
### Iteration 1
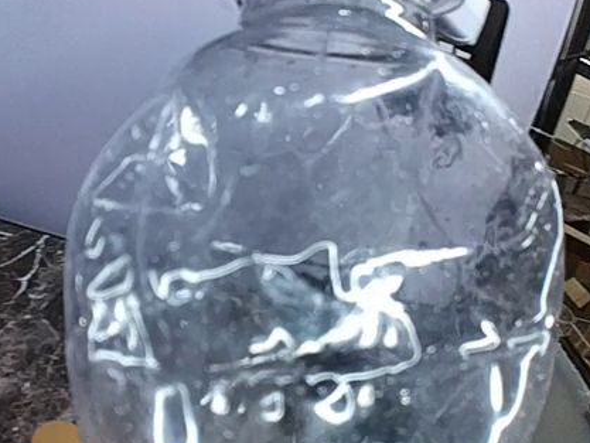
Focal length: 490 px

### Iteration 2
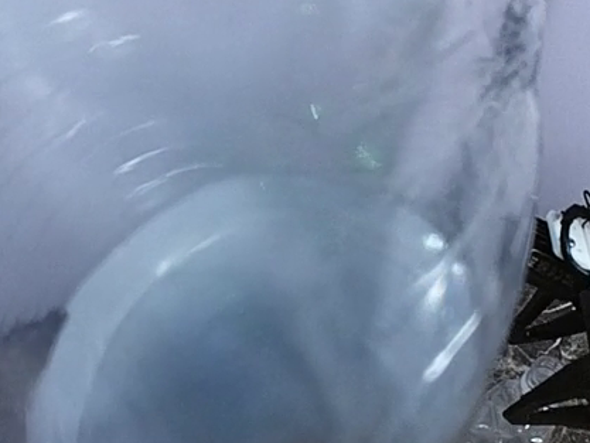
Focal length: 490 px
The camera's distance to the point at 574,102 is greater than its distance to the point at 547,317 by 39.5 centimetres.
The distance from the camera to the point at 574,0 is 65.7 centimetres.
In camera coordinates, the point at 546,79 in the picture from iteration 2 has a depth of 74.7 centimetres.
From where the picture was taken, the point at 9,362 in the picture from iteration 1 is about 44.5 centimetres away.
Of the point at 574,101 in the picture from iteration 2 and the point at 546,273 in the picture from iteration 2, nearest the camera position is the point at 546,273 in the picture from iteration 2.
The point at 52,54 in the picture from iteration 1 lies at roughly 65.5 centimetres from the camera.
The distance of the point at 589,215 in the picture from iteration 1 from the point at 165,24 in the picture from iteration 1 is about 435.1 centimetres.
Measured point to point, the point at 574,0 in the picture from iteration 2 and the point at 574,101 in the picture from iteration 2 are 17.2 centimetres apart.
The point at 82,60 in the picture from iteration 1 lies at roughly 66.0 centimetres from the camera.
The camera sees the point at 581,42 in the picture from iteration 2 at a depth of 67.0 centimetres.
